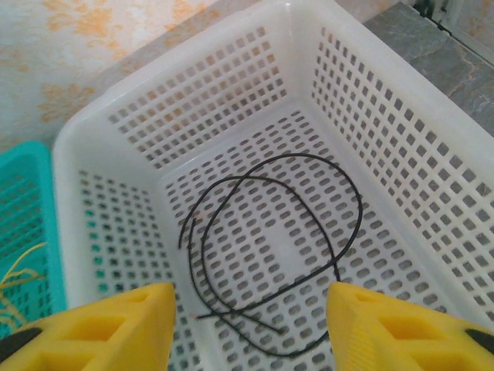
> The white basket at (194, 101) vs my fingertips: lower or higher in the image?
In the image, the white basket at (194, 101) appears higher than the fingertips.
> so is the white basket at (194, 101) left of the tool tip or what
Yes
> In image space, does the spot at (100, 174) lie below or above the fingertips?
The spot at (100, 174) appears above the fingertips in the shot.
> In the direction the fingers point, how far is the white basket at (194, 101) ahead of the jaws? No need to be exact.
Looks like 9 in.
